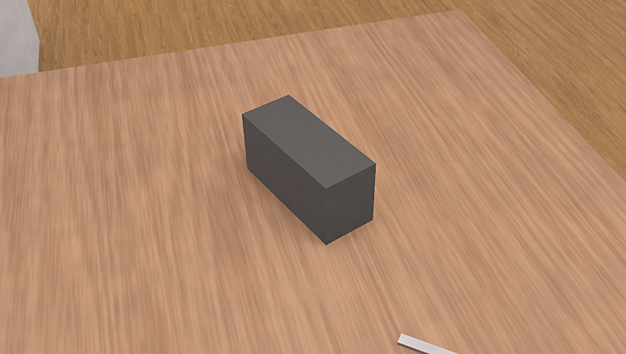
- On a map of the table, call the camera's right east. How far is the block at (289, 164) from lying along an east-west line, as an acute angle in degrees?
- 54 deg.
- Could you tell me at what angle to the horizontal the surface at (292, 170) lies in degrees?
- 90 deg.
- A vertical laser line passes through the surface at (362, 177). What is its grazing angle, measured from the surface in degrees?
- 0 deg.
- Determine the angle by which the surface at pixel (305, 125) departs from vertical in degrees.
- 90 deg.
